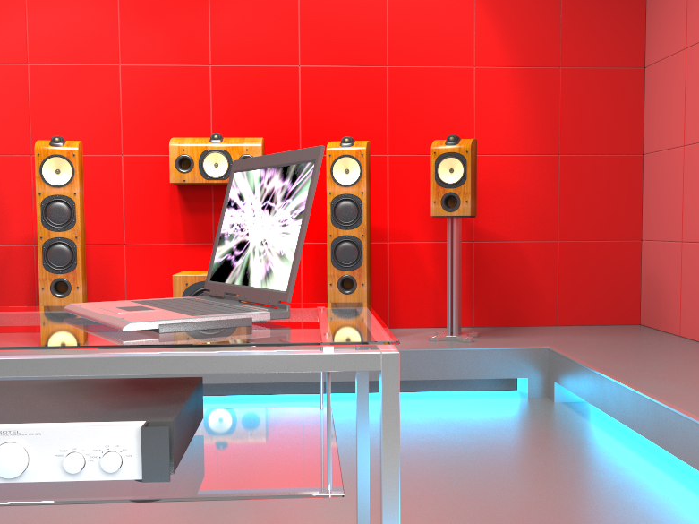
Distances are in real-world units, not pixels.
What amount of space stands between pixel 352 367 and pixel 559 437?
7.59ft

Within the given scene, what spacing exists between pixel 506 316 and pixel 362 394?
3.18 metres

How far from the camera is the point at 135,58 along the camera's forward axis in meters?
4.46

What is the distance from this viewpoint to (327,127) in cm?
454

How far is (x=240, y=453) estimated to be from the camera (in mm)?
1270

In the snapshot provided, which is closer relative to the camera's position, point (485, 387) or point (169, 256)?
point (485, 387)

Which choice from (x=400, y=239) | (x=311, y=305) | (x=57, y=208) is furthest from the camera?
(x=400, y=239)

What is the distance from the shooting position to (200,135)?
4.50 metres

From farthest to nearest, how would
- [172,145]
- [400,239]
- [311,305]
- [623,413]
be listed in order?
[400,239], [172,145], [623,413], [311,305]

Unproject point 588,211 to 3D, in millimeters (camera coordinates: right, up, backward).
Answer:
(1396, 292, -4641)

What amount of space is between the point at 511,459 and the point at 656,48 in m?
2.75

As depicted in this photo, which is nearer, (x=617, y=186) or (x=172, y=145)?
(x=172, y=145)

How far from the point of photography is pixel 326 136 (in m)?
4.54

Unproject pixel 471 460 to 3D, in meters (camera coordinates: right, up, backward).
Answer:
(0.44, -0.71, -2.84)

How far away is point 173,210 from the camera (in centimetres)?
451

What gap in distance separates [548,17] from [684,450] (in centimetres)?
290

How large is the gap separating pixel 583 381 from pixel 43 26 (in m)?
3.41

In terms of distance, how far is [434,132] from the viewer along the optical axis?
4570 mm

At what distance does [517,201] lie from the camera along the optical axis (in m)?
4.61

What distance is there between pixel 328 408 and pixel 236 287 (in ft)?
1.37

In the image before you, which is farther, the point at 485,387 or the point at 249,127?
the point at 249,127

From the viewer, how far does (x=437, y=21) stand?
14.9 ft

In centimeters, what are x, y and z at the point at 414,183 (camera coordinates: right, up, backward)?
(38, 45, -458)
